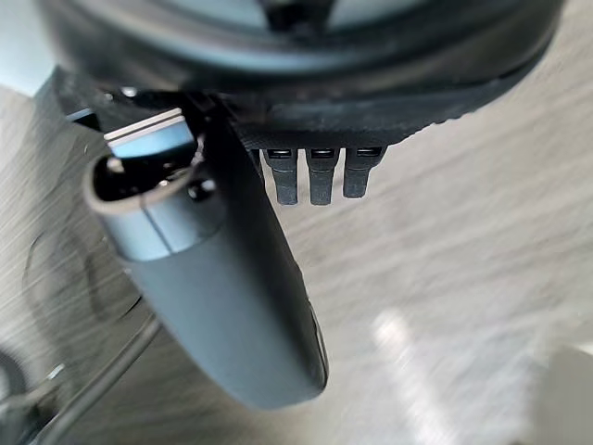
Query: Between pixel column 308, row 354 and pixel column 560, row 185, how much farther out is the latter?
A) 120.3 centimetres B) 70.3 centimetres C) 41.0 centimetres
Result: C)
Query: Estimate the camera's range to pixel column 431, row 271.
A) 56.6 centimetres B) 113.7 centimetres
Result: A)
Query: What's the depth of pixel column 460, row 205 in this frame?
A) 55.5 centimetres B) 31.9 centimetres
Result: A)
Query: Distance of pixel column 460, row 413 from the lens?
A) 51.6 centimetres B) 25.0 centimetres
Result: A)
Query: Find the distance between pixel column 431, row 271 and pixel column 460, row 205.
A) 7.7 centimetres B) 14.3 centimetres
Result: B)
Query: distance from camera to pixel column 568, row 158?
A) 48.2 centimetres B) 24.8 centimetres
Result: A)
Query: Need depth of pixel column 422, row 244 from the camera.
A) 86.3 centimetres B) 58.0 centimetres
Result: B)
